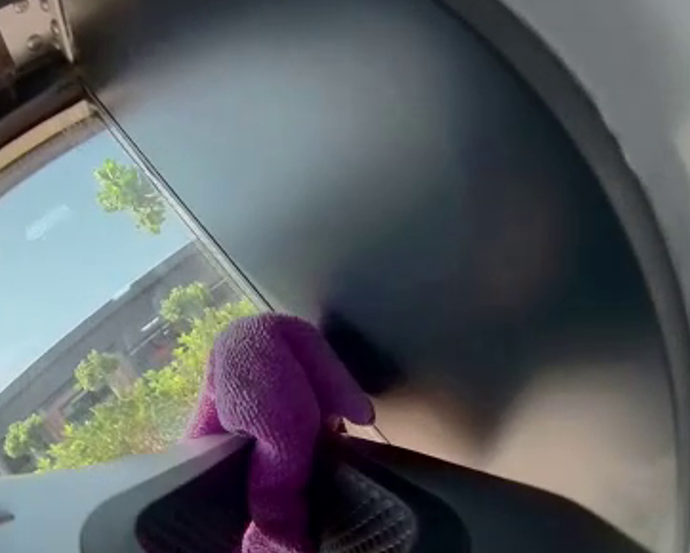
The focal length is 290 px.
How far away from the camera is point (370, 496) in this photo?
0.065 m

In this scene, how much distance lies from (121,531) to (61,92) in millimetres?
184

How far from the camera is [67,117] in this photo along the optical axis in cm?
9.9

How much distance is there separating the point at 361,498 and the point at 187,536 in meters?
0.049

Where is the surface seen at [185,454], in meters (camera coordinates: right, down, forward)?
(-0.043, 0.051, 0.065)

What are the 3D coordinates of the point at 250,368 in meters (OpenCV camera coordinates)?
(-0.028, 0.028, 0.081)

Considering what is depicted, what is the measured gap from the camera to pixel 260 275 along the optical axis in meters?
0.105

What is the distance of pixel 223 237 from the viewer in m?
0.103

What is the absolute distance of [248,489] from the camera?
7.9 cm

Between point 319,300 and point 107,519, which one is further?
point 319,300

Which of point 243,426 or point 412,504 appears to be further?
point 243,426

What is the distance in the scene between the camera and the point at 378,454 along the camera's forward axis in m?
0.078

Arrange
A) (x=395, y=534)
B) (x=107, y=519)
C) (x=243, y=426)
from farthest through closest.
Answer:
(x=243, y=426) > (x=395, y=534) > (x=107, y=519)

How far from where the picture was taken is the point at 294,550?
0.075 metres

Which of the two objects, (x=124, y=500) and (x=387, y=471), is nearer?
(x=124, y=500)

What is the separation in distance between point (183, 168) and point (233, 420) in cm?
9.0

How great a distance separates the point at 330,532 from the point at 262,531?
0.078 feet

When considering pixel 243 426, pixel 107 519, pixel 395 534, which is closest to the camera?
pixel 107 519

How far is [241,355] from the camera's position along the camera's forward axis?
0.273ft

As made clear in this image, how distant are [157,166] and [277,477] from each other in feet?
0.421

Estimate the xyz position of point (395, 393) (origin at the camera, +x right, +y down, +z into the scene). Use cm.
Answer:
(1.9, 4.1, 9.9)

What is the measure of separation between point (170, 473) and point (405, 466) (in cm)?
6.3

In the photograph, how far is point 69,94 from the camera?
9.2cm
